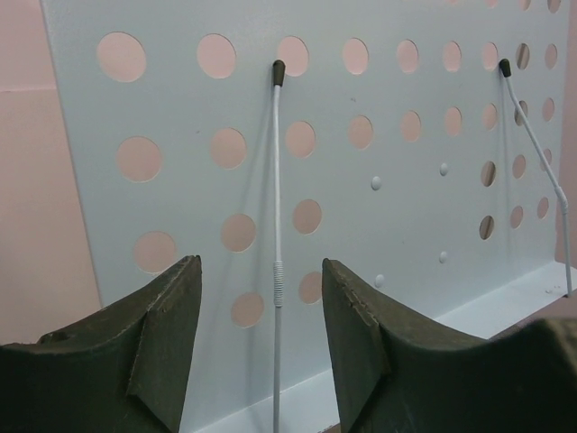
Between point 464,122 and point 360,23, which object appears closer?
point 360,23

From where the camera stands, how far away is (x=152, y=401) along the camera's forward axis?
0.275ft

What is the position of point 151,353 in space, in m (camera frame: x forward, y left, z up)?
(0.083, 0.030, -0.030)

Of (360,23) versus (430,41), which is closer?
(360,23)

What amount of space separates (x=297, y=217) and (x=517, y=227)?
8.94 inches

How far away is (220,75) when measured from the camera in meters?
0.179

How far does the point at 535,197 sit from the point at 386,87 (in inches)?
7.90

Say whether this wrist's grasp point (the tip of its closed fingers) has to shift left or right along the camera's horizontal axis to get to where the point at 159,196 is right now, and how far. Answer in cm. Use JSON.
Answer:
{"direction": "left", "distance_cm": 4.7}

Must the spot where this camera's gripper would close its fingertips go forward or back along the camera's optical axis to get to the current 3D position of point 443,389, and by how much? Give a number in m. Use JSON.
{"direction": "back", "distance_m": 0.097}

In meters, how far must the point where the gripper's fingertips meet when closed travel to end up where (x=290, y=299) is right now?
0.076

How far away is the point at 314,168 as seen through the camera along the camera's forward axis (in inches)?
8.45

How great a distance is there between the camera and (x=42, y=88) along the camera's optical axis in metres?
0.549

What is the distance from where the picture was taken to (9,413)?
0.136ft

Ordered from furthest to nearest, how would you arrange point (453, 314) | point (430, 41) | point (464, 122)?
point (453, 314) → point (464, 122) → point (430, 41)

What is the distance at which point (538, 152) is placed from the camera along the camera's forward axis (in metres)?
0.307

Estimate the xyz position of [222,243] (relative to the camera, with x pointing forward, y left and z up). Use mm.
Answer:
(191, 33, -13)

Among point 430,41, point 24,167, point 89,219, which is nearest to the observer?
point 89,219

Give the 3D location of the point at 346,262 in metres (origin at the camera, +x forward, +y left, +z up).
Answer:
(0.238, -0.035, -0.028)

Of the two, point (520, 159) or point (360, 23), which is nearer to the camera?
point (360, 23)

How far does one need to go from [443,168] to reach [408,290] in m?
0.087

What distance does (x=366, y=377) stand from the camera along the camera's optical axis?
8.4cm

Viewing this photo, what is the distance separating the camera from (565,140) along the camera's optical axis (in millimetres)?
824

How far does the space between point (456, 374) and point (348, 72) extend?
0.647ft

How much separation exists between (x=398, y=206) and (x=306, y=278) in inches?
3.16

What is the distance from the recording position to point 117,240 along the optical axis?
163 mm

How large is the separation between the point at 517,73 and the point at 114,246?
311 millimetres

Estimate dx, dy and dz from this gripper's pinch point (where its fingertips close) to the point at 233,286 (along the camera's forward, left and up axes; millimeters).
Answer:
(49, 17, -17)
